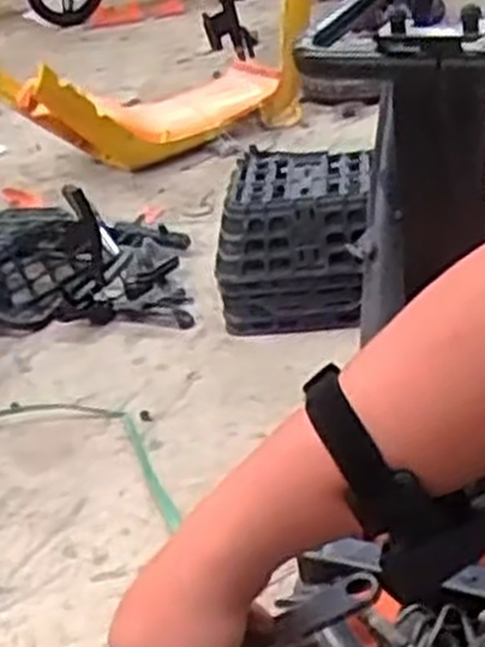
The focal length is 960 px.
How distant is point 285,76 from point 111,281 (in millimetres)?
1038

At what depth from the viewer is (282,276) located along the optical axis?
1.507m

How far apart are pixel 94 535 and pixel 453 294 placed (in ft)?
2.774

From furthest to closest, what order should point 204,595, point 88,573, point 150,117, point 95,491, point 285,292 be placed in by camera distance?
point 150,117
point 285,292
point 95,491
point 88,573
point 204,595

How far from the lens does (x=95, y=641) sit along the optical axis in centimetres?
102.8

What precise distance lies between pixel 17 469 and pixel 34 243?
1.850 feet

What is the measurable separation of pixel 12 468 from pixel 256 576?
93.0cm

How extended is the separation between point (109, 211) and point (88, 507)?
96.4 cm

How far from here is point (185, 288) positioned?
1708 mm

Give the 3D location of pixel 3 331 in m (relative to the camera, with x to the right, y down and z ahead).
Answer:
(-0.402, 0.015, 1.660)

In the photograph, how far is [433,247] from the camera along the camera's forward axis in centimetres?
62.1

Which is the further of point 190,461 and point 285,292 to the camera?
point 285,292

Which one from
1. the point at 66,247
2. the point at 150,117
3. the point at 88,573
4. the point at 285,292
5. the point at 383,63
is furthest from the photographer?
the point at 150,117

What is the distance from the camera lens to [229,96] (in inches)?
98.75

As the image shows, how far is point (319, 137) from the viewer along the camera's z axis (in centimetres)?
245.2

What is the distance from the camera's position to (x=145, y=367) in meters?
1.524

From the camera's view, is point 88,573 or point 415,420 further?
point 88,573

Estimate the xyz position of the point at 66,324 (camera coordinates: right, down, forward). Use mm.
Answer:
(-296, 3, 1658)

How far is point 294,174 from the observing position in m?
1.550

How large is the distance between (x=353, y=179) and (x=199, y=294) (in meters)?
0.356

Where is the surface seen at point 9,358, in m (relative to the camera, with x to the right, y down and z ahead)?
(-0.378, 0.057, 1.601)

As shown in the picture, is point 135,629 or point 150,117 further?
point 150,117

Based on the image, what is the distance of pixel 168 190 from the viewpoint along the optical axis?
221.0cm
